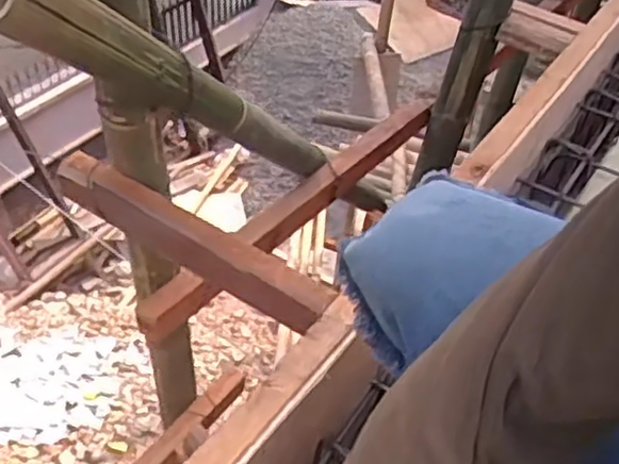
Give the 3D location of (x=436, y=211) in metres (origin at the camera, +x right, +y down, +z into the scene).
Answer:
(0.090, -0.015, 0.515)

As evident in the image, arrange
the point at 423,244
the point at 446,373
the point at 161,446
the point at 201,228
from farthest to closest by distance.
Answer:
the point at 161,446 → the point at 201,228 → the point at 423,244 → the point at 446,373

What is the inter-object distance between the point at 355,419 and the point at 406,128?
0.82 meters

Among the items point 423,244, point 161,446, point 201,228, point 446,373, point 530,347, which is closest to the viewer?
point 530,347

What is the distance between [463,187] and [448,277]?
0.08m

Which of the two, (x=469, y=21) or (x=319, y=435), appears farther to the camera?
(x=469, y=21)

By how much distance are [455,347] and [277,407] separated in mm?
311

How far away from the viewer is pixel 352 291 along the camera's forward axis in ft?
1.84

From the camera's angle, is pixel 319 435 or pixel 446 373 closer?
pixel 446 373

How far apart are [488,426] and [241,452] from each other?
310mm

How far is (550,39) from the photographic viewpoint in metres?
1.31

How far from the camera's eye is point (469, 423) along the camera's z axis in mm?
387

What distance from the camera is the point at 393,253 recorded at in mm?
507

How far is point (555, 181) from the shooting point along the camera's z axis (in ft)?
4.17

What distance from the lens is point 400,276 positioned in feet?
1.65

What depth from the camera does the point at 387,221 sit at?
1.709ft

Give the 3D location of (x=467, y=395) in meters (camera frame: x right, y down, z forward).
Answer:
(0.084, 0.087, 0.386)

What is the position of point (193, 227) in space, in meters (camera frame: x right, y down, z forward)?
(-0.136, -0.006, 0.867)

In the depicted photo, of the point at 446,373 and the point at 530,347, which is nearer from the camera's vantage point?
the point at 530,347

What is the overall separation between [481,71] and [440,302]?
1047 mm

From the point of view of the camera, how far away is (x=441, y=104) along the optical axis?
4.751 ft

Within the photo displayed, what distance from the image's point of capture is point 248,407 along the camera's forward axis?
2.220ft

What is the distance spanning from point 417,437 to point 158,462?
38.63 inches
